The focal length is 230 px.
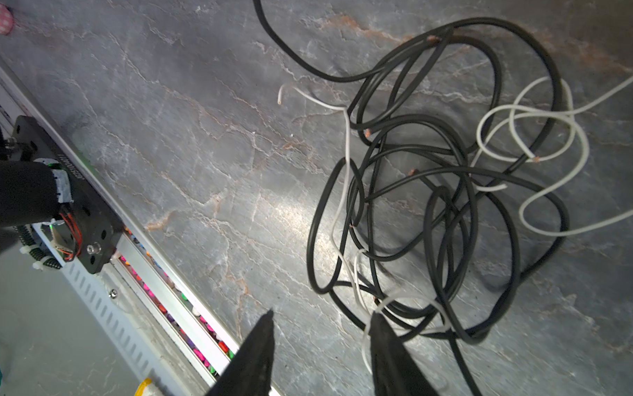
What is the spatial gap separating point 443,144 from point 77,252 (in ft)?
1.236

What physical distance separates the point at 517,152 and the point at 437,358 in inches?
5.23

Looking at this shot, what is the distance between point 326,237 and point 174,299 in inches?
6.99

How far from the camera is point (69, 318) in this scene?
0.975ft

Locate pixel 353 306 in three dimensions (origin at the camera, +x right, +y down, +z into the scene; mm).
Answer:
(28, 75, 174)

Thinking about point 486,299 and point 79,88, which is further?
point 79,88

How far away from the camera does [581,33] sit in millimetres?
117

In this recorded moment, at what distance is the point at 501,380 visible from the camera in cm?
14.5

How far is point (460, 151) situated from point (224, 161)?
17.6 cm

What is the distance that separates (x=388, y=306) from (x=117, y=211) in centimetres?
28.5

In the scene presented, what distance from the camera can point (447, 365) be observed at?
0.509 feet

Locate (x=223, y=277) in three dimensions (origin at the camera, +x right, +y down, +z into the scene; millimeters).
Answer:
(-83, 67, 213)

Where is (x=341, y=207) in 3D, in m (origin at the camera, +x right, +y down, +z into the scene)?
(0.019, 0.006, 0.170)

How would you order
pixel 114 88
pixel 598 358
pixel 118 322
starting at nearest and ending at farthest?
1. pixel 598 358
2. pixel 114 88
3. pixel 118 322

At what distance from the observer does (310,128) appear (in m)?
0.173

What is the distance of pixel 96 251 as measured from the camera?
25.4 cm

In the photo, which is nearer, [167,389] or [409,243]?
[409,243]

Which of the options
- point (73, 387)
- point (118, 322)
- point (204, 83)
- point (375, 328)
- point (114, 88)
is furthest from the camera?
point (73, 387)

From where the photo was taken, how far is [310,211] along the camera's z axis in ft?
0.586

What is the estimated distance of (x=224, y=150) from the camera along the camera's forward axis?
20.1cm

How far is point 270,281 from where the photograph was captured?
0.196m

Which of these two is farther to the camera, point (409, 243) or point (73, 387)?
point (73, 387)

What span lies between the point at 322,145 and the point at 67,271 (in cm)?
34.8
